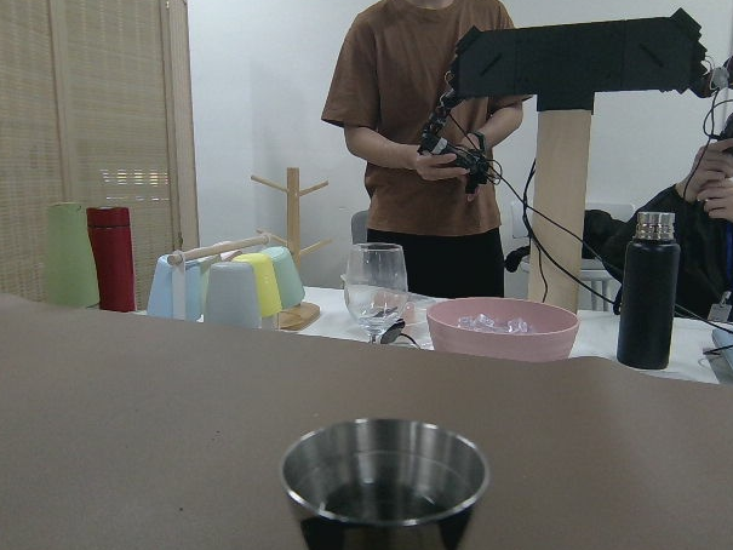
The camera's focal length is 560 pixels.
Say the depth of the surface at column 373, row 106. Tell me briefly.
I'd estimate 149.9 cm.
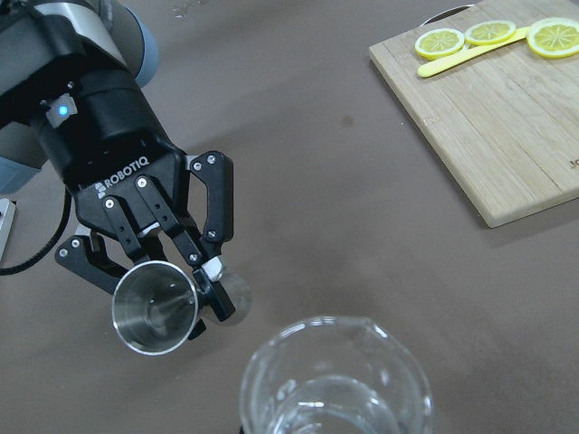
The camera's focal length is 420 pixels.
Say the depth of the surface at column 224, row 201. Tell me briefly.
I'd estimate 26.7 cm.
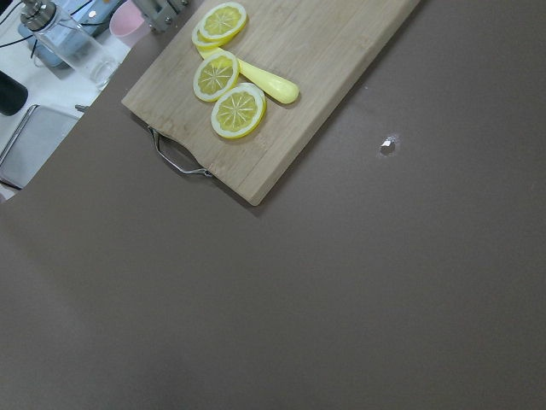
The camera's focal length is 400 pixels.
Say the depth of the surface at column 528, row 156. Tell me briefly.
I'd estimate 30.4 cm.
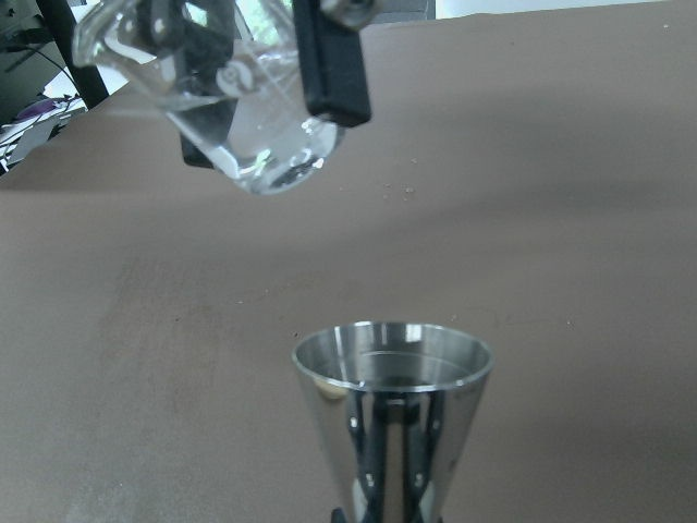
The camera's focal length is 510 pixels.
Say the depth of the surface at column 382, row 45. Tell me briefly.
I'd estimate 83.8 cm.
